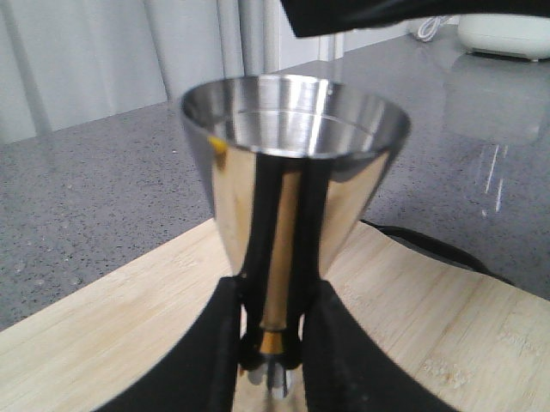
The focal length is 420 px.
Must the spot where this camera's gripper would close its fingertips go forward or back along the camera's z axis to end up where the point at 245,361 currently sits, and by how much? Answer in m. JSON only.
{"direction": "back", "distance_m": 0.042}

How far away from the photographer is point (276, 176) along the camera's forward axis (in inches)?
2.73

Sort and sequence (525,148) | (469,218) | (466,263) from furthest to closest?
(525,148) > (469,218) > (466,263)

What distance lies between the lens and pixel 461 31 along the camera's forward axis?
84.4 cm

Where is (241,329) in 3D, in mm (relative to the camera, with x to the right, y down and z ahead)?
(-7, 28, 85)

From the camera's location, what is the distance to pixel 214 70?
0.682 metres

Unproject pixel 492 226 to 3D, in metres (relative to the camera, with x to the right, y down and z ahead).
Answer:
(0.172, 0.030, 0.339)

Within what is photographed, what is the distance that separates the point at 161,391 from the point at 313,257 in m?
0.036

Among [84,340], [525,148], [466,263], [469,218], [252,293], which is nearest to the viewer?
[252,293]

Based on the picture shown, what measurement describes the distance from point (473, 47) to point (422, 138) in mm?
461

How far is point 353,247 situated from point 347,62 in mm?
617

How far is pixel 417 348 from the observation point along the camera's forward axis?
8.44 inches

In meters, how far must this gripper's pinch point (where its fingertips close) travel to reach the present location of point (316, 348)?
0.034

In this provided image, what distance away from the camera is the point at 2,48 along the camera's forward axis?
48.3cm

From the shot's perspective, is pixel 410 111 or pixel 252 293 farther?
pixel 410 111

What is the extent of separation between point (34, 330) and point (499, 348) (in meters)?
0.240

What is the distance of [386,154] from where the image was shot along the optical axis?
0.074 m

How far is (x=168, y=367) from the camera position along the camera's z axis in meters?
0.069

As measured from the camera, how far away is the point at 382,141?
0.322ft

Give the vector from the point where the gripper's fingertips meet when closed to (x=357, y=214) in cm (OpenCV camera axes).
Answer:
(1.6, -2.8, -3.3)

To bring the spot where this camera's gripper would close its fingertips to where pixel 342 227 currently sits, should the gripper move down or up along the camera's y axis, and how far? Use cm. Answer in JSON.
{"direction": "up", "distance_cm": 2.5}

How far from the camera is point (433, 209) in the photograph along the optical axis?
1.189 ft

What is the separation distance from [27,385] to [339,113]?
0.194 metres

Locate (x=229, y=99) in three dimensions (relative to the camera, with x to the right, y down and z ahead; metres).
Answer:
(-0.011, -0.023, 0.106)

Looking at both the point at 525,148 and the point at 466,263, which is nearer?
the point at 466,263

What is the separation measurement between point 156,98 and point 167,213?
315 millimetres

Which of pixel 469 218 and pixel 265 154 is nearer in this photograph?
pixel 265 154
